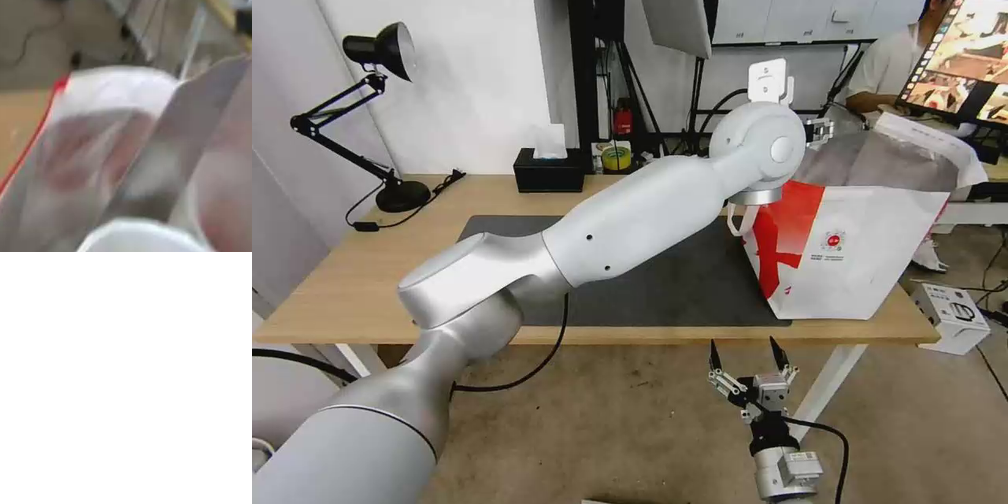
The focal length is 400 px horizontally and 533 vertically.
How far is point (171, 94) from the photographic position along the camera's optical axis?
320mm

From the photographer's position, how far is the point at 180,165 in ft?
1.288

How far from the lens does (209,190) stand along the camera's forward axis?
1.350 ft

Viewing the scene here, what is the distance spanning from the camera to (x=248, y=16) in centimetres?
136.1

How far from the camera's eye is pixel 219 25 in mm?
1425

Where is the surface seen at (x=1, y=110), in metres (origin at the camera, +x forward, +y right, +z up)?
(0.667, -0.209, 0.020)

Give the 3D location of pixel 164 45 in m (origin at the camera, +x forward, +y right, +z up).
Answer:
(1.714, 0.163, 0.254)

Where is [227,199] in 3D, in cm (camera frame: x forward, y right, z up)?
(40.3, 10.2, -5.6)

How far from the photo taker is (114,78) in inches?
11.59

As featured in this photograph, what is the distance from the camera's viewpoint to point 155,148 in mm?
347

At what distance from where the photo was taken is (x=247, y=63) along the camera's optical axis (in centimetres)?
36.4

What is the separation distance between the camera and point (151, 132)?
0.328m
